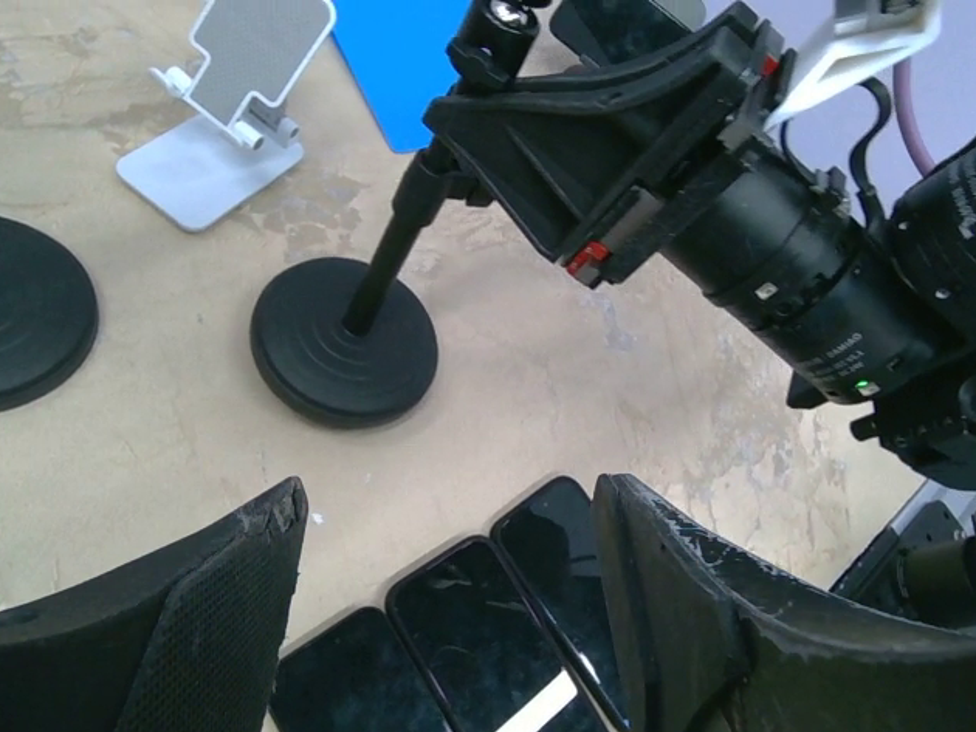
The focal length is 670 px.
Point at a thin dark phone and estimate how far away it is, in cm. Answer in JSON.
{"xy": [457, 610], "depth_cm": 37.1}
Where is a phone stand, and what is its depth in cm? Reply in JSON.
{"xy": [216, 158], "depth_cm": 43.3}
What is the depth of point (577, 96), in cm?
23.4
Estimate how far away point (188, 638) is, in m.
0.092
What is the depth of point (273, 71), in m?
0.379
